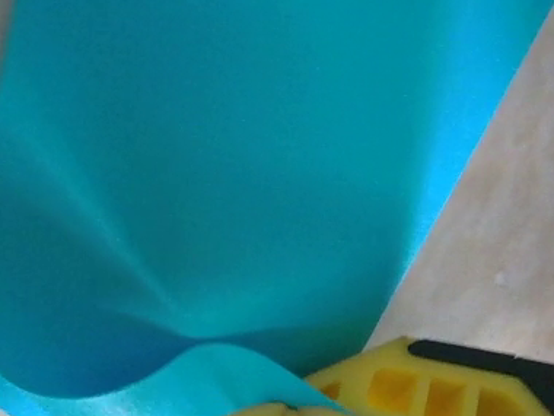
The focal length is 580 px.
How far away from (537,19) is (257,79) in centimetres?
8.4

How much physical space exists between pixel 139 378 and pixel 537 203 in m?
0.139

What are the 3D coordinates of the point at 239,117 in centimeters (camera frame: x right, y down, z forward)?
(-0.7, -1.6, 10.2)

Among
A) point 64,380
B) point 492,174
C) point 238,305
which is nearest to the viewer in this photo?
point 64,380

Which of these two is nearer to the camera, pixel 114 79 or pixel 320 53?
pixel 114 79

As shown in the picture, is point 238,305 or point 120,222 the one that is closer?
point 120,222

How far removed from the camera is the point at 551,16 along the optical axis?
0.146 meters

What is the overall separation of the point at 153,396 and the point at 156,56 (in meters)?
0.066

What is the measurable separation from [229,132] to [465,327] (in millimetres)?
127

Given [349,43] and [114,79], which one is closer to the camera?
[114,79]

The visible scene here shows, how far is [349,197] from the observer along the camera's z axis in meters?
0.129

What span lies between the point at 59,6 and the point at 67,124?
16mm

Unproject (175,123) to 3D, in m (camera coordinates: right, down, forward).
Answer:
(-0.016, -0.014, 0.094)

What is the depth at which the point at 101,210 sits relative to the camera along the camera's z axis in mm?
92

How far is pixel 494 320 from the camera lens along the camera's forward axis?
0.204 m

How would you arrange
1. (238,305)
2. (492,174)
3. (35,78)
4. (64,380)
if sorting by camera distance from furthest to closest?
(492,174), (238,305), (64,380), (35,78)

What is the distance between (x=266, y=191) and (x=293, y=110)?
1.7 centimetres

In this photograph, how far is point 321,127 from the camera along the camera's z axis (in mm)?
115

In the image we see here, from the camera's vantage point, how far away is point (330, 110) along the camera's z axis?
0.375 ft

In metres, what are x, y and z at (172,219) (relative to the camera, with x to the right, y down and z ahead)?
(-0.018, 0.002, 0.102)

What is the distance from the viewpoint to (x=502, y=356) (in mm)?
134

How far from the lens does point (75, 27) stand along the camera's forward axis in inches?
3.07

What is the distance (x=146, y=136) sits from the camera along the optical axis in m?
0.092
